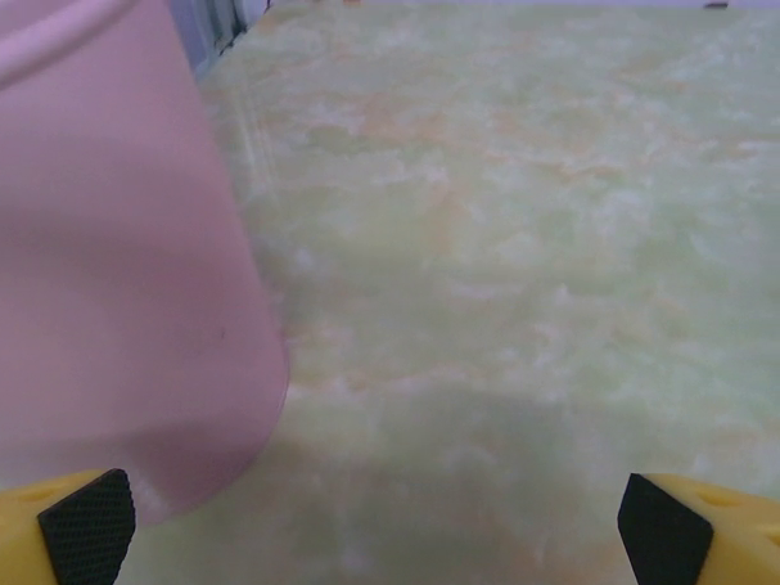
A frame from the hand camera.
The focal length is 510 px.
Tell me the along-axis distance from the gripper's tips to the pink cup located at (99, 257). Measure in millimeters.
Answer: 19mm along the approach axis.
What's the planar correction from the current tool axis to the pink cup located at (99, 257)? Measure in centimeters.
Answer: It's 5.3cm left and 3.4cm up.
